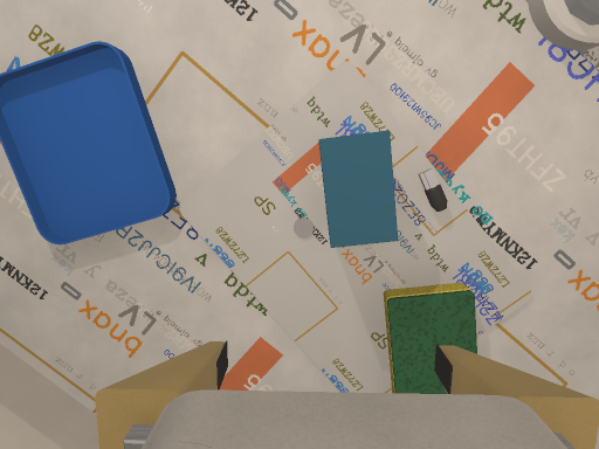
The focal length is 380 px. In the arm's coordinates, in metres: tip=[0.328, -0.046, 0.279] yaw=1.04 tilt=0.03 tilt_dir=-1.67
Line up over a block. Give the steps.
Block: pixel (359, 188)
Going straight down, the gripper lands at: (323, 233)
Error right in the picture ≈ 0.024 m
Error up in the picture ≈ 0.048 m
Picture right, in the arm's axes = (cos(yaw), sin(yaw)) = (cos(1.04), sin(1.04)) = (0.506, 0.862)
Picture up, in the arm's axes = (-sin(yaw), cos(yaw)) = (-0.862, 0.506)
Move = error right × picture right + error up × picture up = 0.024 × (0.506, 0.862) + 0.048 × (-0.862, 0.506) = (-0.029, 0.045) m
Goal = tip + move = (0.328, -0.046) + (-0.029, 0.045) = (0.299, -0.001) m
Length of the move = √((-0.029)² + 0.045²) = 0.054 m
Lined up to begin with (within 0.02 m)? 0.054 ≥ 0.02, so no
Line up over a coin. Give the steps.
Coin: pixel (303, 227)
Going straight down, the gripper lands at: (323, 233)
Error right in the picture ≈ -0.018 m
Error up in the picture ≈ 0.005 m
Picture right, in the arm's axes = (cos(yaw), sin(yaw)) = (cos(1.04), sin(1.04)) = (0.506, 0.862)
Picture up, in the arm's axes = (-sin(yaw), cos(yaw)) = (-0.862, 0.506)
Move = error right × picture right + error up × picture up = -0.018 × (0.506, 0.862) + 0.005 × (-0.862, 0.506) = (-0.013, -0.013) m
Goal = tip + move = (0.328, -0.046) + (-0.013, -0.013) = (0.315, -0.059) m
Length of the move = √((-0.013)² + (-0.013)²) = 0.018 m
Lined up to begin with (within 0.02 m)? 0.018 < 0.02, so yes
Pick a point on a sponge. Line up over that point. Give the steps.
Sponge: pixel (425, 329)
Going straight down, the gripper lands at: (323, 233)
Error right in the picture ≈ 0.090 m
Error up in the picture ≈ -0.078 m
Picture right, in the arm's axes = (cos(yaw), sin(yaw)) = (cos(1.04), sin(1.04)) = (0.506, 0.862)
Picture up, in the arm's axes = (-sin(yaw), cos(yaw)) = (-0.862, 0.506)
Move = error right × picture right + error up × picture up = 0.090 × (0.506, 0.862) + (-0.078) × (-0.862, 0.506) = (0.113, 0.038) m
Goal = tip + move = (0.328, -0.046) + (0.113, 0.038) = (0.441, -0.008) m
Length of the move = √(0.113² + 0.038²) = 0.119 m
Lined up to begin with (within 0.02 m)? 0.119 ≥ 0.02, so no
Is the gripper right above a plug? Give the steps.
Plug: pixel (433, 190)
Going straight down, the gripper lands at: (323, 233)
Error right in the picture ≈ 0.091 m
Error up in the picture ≈ 0.042 m
Picture right, in the arm's axes = (cos(yaw), sin(yaw)) = (cos(1.04), sin(1.04)) = (0.506, 0.862)
Picture up, in the arm's axes = (-sin(yaw), cos(yaw)) = (-0.862, 0.506)
Move = error right × picture right + error up × picture up = 0.091 × (0.506, 0.862) + 0.042 × (-0.862, 0.506) = (0.010, 0.100) m
Goal = tip + move = (0.328, -0.046) + (0.010, 0.100) = (0.338, 0.054) m
Length of the move = √(0.010² + 0.100²) = 0.100 m
Lined up (within 0.02 m)? 0.100 ≥ 0.02, so no
